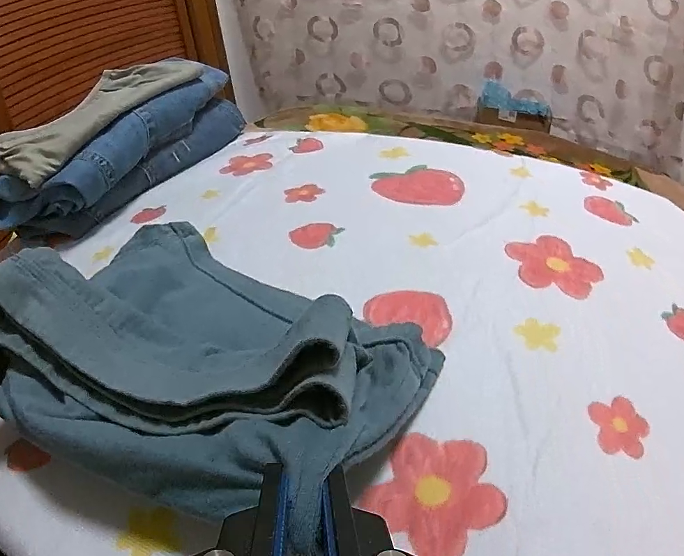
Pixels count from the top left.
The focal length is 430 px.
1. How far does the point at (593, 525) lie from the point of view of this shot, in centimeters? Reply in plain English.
Measured from the camera, the point at (593, 525) is 13 cm away.
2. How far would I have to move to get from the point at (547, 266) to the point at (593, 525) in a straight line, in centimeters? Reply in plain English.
The point at (547, 266) and the point at (593, 525) sit about 16 cm from each other.
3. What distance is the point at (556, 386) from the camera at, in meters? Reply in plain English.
The estimated depth of the point at (556, 386) from the camera is 0.18 m.
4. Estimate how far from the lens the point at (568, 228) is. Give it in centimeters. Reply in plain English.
The point at (568, 228) lies at roughly 29 cm from the camera.
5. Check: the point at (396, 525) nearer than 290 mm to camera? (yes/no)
yes
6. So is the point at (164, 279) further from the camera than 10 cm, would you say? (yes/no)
yes
